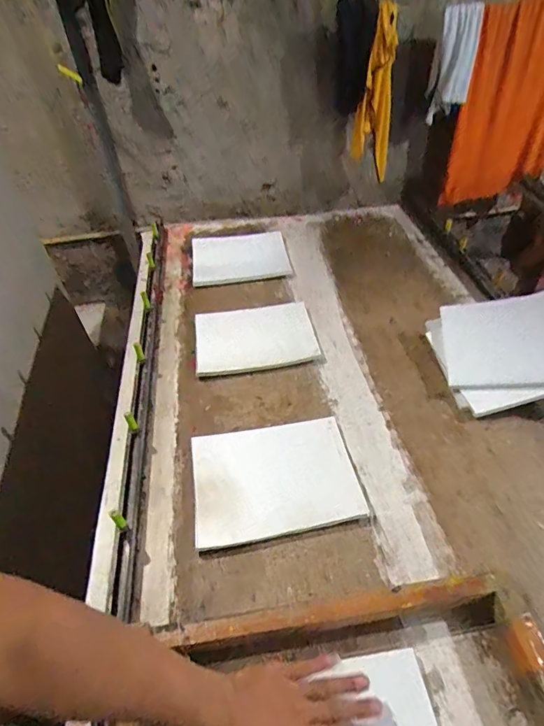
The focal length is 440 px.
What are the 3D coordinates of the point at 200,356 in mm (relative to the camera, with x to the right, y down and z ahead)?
(-155, -14, 941)

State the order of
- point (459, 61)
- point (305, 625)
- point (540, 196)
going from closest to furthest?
point (305, 625) → point (540, 196) → point (459, 61)

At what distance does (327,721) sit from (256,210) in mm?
1798

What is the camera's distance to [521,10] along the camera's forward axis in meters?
1.45

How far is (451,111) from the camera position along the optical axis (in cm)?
167.4

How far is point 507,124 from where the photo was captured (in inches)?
68.80

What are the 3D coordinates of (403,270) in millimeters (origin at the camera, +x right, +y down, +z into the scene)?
(352, -249, 1167)

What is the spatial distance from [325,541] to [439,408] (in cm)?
34.1

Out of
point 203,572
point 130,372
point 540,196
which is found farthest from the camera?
point 540,196

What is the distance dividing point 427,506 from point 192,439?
0.41 m

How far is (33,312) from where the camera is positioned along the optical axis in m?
1.55

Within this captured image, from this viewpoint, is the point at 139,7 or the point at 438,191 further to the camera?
the point at 438,191

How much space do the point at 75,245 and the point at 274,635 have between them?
1.78 metres

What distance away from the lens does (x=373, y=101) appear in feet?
5.21

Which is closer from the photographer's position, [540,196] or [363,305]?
[363,305]

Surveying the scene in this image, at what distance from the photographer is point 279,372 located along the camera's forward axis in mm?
916

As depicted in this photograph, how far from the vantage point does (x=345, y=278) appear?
1161 millimetres

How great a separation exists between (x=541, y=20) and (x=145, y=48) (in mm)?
1347

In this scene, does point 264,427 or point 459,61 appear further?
point 459,61

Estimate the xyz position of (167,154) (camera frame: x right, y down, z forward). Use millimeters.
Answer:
(-418, -834, 1740)

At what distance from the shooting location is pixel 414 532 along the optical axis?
2.177 ft

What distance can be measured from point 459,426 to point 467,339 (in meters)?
0.20

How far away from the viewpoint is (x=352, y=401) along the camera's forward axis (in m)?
0.85
